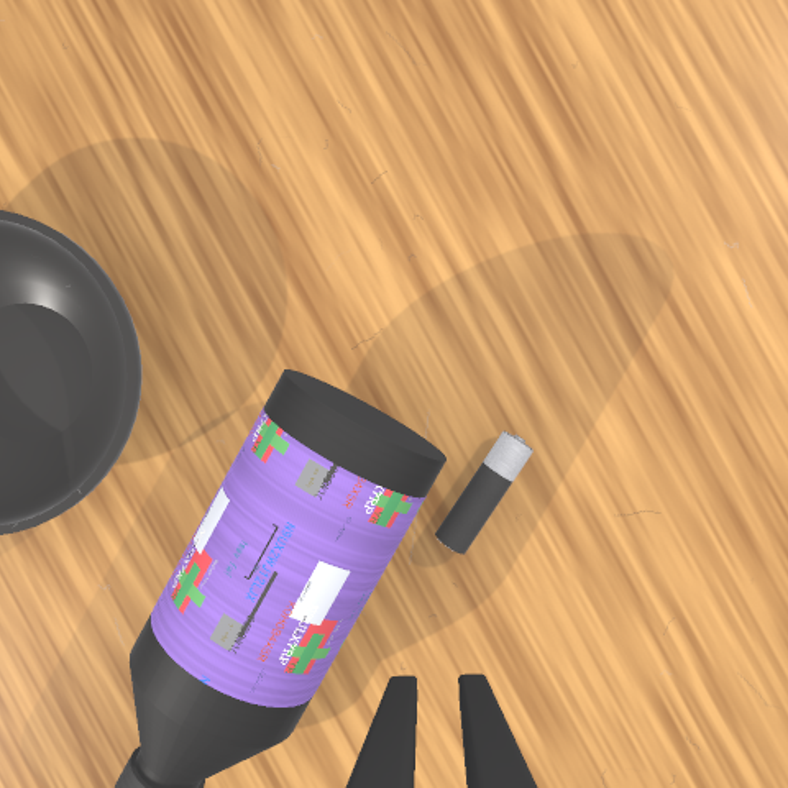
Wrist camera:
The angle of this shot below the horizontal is 83°.
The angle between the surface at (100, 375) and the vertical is 62°.
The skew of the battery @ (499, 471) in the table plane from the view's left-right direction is 57°.
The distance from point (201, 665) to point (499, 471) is 127 mm.
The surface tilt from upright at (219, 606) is 75°.
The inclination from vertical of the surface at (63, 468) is 54°.
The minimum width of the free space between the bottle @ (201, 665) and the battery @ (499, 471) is 17 mm.
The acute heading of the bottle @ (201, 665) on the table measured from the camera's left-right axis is 61°.
